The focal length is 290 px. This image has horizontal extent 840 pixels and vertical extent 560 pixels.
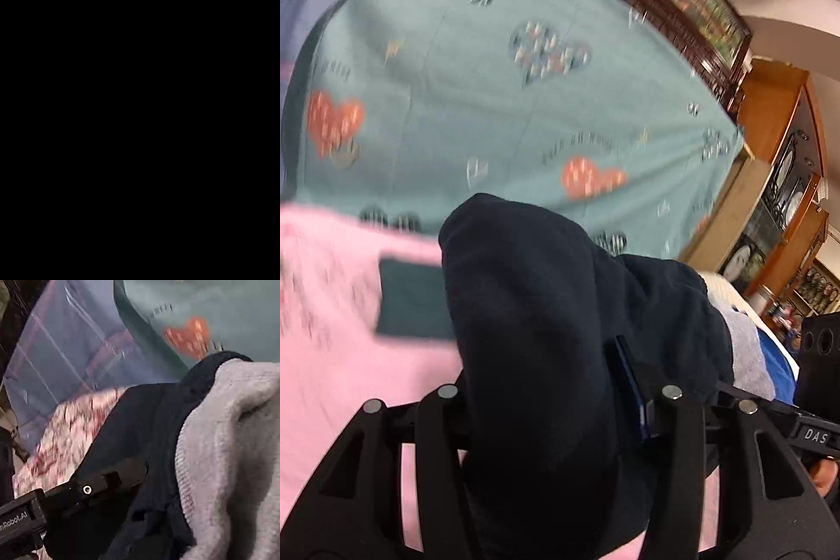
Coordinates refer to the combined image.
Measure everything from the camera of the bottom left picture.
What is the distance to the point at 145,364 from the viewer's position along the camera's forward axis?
0.823 meters

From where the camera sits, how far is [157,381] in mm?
838

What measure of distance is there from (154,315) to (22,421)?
1309 millimetres

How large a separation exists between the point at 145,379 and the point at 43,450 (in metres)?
0.481

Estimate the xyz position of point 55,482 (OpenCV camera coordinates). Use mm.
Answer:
(-258, 175, 815)

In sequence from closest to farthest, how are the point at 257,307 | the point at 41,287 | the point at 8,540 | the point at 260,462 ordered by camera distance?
the point at 260,462
the point at 8,540
the point at 257,307
the point at 41,287

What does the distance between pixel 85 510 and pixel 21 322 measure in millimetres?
1530

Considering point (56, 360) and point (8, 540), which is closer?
point (8, 540)

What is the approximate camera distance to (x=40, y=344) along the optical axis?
1201 millimetres

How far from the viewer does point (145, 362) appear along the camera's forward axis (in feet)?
2.668

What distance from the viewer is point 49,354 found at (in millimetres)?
1199

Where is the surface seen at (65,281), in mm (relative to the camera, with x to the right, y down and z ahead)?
(-268, -442, 843)

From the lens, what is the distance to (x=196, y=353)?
739mm

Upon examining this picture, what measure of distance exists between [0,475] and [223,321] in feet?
1.873

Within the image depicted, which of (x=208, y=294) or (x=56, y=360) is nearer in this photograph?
(x=208, y=294)

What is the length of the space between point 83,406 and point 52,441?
0.640 ft

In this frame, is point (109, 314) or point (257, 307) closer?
point (257, 307)

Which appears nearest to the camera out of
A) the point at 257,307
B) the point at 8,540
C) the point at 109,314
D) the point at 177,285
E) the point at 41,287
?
the point at 8,540

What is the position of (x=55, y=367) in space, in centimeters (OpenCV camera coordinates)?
(-38.8, -23.0, 123.5)

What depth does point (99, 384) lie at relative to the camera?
41.80 inches

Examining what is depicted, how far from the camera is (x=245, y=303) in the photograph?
0.550m

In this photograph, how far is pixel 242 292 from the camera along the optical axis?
53.8cm

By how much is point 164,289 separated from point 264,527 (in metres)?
0.686
